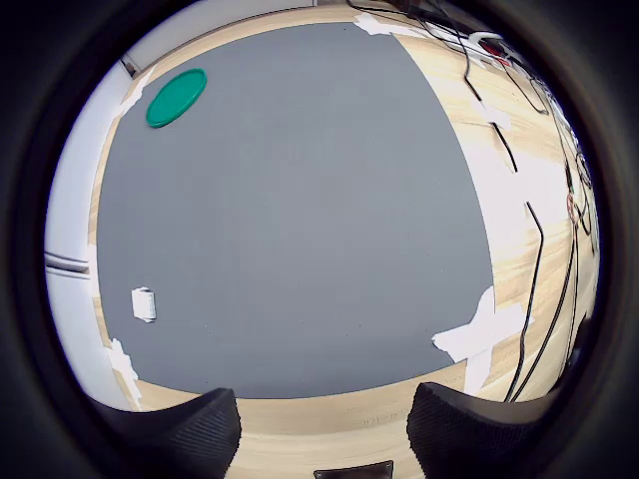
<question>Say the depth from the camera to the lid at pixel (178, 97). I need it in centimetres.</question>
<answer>about 21.3cm</answer>
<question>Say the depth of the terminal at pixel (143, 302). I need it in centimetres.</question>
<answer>about 18.4cm</answer>
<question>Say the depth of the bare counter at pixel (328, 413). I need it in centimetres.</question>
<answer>about 18.1cm</answer>
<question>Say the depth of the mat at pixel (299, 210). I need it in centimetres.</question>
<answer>about 19.7cm</answer>
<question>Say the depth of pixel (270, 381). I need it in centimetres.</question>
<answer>about 18.5cm</answer>
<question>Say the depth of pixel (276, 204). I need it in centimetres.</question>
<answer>about 19.8cm</answer>
